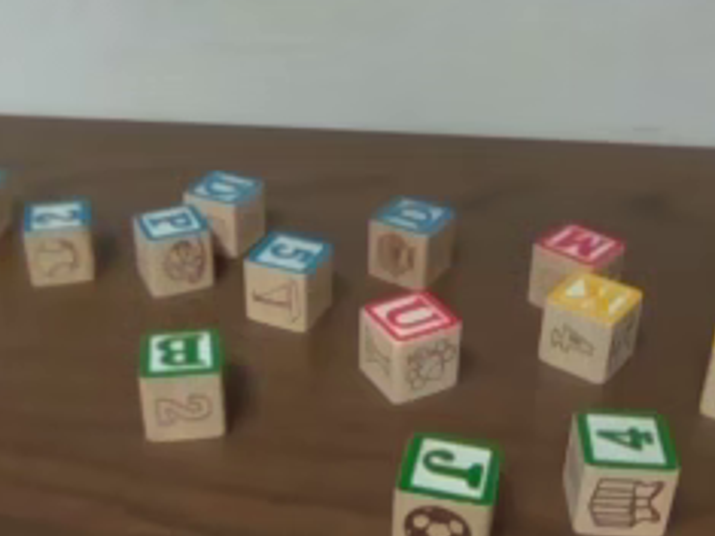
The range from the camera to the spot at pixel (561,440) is 38 centimeters.
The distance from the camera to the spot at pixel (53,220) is 45 centimeters.
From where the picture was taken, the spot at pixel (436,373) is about 39 centimeters away.
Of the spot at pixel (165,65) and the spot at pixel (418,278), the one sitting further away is the spot at pixel (165,65).
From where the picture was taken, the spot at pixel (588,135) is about 62 centimeters away.
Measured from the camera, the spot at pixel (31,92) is 64 centimeters away.
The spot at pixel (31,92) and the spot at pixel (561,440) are 43 centimeters apart.
